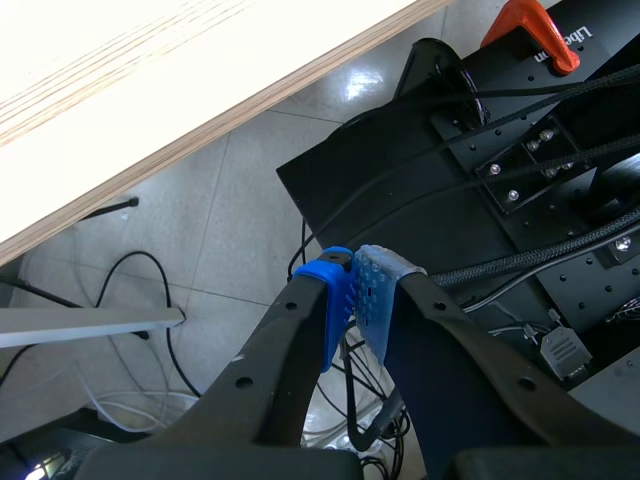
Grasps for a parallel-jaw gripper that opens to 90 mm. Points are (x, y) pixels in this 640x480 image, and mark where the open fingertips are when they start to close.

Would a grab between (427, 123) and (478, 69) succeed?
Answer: Yes

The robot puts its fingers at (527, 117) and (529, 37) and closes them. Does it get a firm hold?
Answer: No

